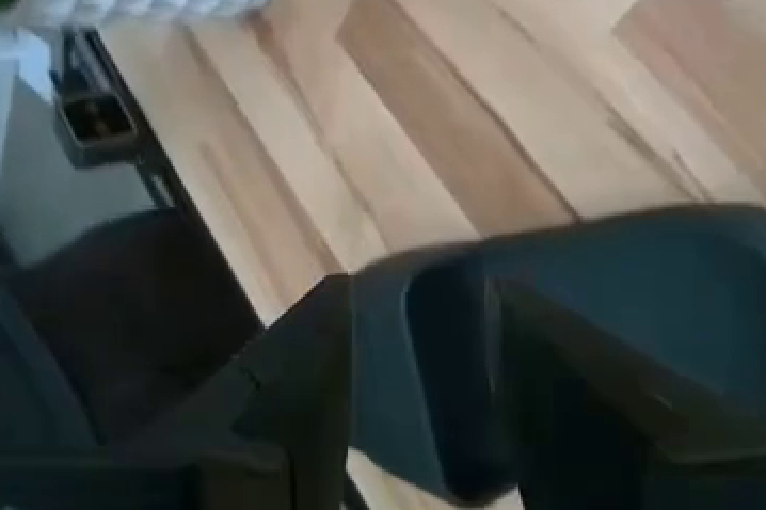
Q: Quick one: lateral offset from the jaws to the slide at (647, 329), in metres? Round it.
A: right 0.08 metres
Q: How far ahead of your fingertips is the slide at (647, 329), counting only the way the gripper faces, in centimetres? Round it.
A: about 10 centimetres
